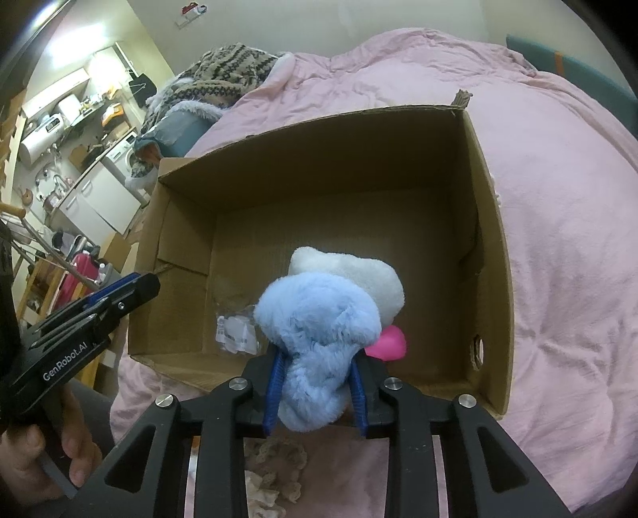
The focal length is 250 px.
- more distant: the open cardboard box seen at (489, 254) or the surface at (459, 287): The surface at (459, 287)
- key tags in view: No
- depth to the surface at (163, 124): 41 centimetres
